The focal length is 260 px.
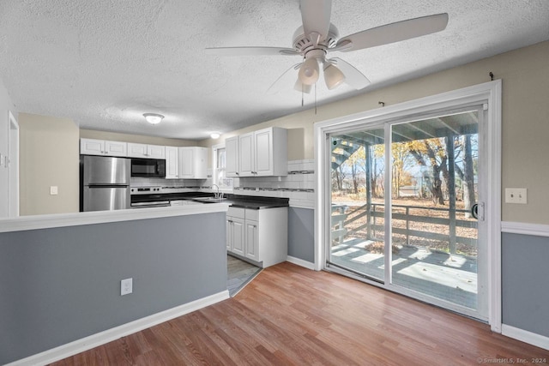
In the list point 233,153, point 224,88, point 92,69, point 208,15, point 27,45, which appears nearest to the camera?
point 208,15

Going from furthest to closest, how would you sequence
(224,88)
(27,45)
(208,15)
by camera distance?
(224,88) → (27,45) → (208,15)

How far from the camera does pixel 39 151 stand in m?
3.80

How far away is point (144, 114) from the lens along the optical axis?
369cm

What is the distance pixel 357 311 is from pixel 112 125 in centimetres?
464

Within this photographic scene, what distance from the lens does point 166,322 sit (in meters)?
2.25

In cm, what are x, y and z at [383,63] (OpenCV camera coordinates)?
(94, -103, 226)

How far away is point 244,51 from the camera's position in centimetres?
147

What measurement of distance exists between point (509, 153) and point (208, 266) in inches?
108

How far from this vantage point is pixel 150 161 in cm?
527

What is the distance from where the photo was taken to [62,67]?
2.24 meters

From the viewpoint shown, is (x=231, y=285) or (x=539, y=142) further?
(x=231, y=285)

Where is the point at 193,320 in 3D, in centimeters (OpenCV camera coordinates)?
(-71, 120, 229)

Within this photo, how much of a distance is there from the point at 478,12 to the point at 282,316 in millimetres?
2612

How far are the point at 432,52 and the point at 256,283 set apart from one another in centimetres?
286

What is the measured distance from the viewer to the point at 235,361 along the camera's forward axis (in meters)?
1.77

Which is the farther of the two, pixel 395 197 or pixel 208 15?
pixel 395 197

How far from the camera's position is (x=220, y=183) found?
18.3 ft

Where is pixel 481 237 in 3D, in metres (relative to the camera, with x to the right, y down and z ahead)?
(1.82, 0.47, 2.30)

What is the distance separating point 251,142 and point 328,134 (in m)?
1.25

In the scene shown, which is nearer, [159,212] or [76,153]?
[159,212]

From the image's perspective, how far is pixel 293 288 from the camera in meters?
2.95

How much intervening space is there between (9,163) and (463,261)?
16.2 feet
